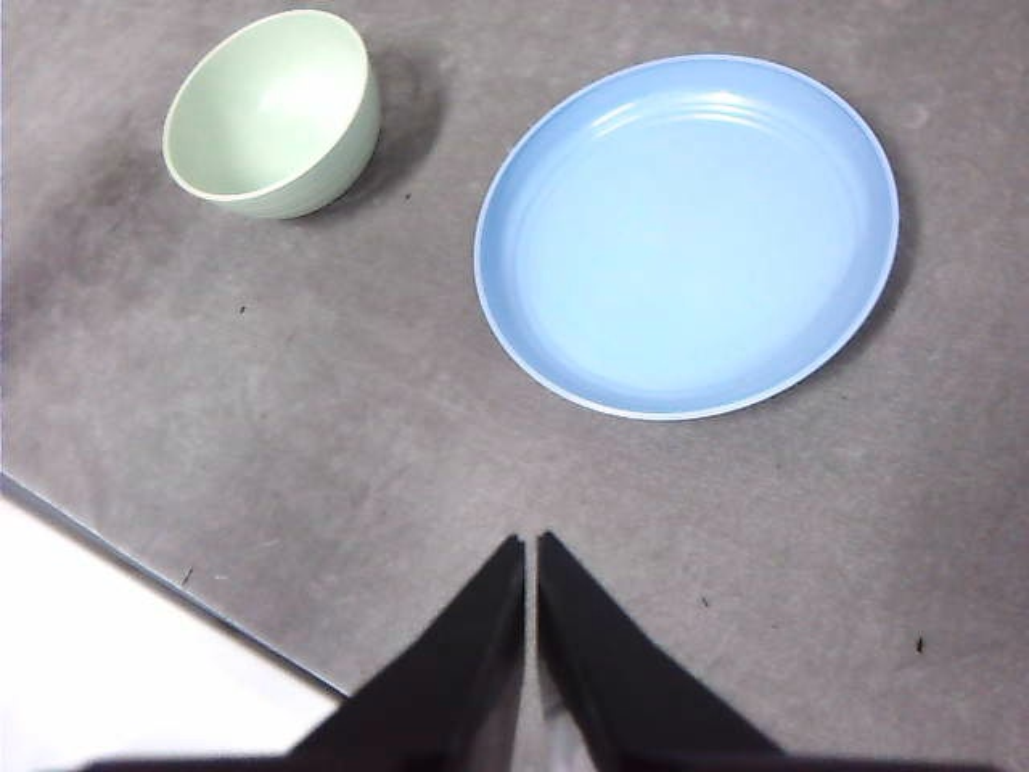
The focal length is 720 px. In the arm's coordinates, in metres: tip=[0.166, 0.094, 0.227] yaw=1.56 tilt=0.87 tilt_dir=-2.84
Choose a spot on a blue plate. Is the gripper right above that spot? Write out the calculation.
Blue plate: at (687, 232)
Where the gripper would land: (693, 660)
Error right in the image ≈ 0.017 m
Error up in the image ≈ 0.205 m
Image right, in the arm's axes = (cos(yaw), sin(yaw)) = (cos(1.56), sin(1.56)) = (0.011, 1.000)
Image up, in the arm's axes = (-sin(yaw), cos(yaw)) = (-1.000, 0.011)
Move = error right × image right + error up × image up = 0.017 × (0.011, 1.000) + 0.205 × (-1.000, 0.011) = (-0.205, 0.019) m
Target = tip + move = (0.166, 0.094) + (-0.205, 0.019) = (-0.039, 0.113) m
Distance to move = √((-0.205)² + 0.019²) = 0.206 m
Lined up (within 0.02 m)? 0.206 ≥ 0.02, so no
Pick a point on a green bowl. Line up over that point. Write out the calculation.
Green bowl: at (272, 111)
Where the gripper would land: (693, 660)
Error right in the image ≈ -0.234 m
Error up in the image ≈ 0.333 m
Image right, in the arm's axes = (cos(yaw), sin(yaw)) = (cos(1.56), sin(1.56)) = (0.011, 1.000)
Image up, in the arm's axes = (-sin(yaw), cos(yaw)) = (-1.000, 0.011)
Move = error right × image right + error up × image up = -0.234 × (0.011, 1.000) + 0.333 × (-1.000, 0.011) = (-0.336, -0.230) m
Target = tip + move = (0.166, 0.094) + (-0.336, -0.230) = (-0.170, -0.136) m
Distance to move = √((-0.336)² + (-0.230)²) = 0.407 m
Lined up already (within 0.02 m)? 0.407 ≥ 0.02, so no
